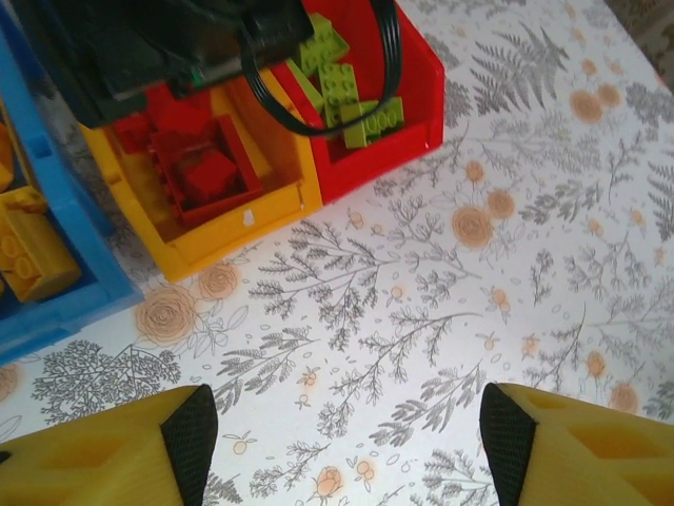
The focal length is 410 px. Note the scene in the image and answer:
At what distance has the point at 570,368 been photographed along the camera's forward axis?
1.152ft

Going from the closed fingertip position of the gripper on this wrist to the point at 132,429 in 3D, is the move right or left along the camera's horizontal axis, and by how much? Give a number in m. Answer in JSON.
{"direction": "left", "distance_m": 0.038}

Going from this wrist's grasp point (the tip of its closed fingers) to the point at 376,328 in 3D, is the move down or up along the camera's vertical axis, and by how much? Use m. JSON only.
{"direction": "down", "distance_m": 0.024}

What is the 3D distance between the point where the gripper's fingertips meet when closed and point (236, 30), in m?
0.132

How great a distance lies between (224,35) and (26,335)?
0.623ft

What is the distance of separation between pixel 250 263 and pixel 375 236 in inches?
4.09

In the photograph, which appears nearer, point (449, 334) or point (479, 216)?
point (449, 334)

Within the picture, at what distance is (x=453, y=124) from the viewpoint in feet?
1.286

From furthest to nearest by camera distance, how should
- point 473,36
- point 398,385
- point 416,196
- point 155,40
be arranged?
point 473,36, point 416,196, point 398,385, point 155,40

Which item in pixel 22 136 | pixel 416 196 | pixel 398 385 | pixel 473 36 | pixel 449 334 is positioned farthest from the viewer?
pixel 473 36

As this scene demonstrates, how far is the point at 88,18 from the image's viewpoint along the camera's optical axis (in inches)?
5.85

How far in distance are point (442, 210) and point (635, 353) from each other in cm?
22.2

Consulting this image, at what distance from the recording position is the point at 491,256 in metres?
0.362

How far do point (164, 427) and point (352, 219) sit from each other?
0.277 meters

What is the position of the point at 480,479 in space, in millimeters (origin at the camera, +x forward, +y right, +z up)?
(307, 106, -170)

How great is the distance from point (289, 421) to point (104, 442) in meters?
0.231

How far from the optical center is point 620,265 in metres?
0.396

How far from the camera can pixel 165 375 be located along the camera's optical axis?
275mm

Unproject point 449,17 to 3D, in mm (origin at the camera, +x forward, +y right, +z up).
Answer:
(429, 115, 249)

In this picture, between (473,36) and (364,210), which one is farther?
(473,36)

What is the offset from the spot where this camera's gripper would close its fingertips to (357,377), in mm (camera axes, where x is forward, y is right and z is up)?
(211, 11, -58)

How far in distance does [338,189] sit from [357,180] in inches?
0.69

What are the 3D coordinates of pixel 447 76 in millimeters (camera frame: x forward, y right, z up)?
(406, 106, 176)

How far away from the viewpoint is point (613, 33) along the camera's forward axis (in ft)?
1.604

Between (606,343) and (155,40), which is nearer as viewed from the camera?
(155,40)

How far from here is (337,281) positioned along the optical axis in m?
0.322

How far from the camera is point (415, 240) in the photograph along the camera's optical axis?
34.8cm
